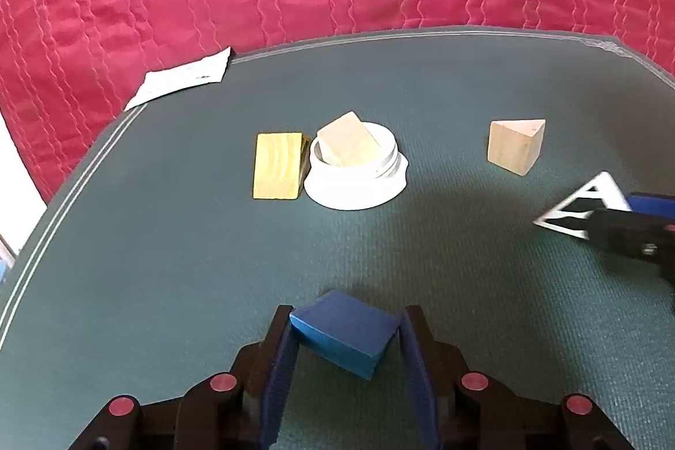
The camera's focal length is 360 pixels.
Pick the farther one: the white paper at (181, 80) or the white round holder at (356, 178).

white paper

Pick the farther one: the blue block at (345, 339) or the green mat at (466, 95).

green mat

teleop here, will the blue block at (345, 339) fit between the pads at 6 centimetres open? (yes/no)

yes

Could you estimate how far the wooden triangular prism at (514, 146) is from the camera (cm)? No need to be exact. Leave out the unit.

19

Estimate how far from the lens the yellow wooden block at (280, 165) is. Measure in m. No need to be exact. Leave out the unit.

0.21

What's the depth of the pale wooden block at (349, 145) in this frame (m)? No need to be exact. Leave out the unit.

0.20

